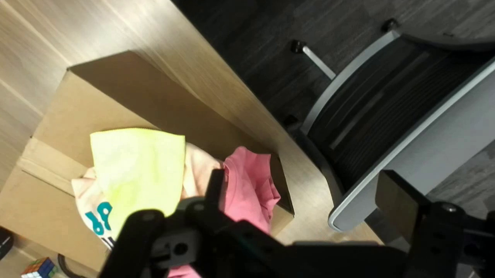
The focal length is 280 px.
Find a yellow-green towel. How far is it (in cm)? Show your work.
Location: (138, 153)
Endpoints: (99, 185), (183, 172)
Size in the image = sqrt((183 - 99)**2 + (185 - 172)**2) = 85 px
Physical size ~ 14.1 cm
Distance = focal length * physical size / size in the image = 280 * 14.1 / 85 = 46.4 cm
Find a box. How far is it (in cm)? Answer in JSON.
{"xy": [116, 94], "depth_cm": 46.1}
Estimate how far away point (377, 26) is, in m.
1.370
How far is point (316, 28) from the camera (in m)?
1.365
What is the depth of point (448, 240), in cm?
8.8
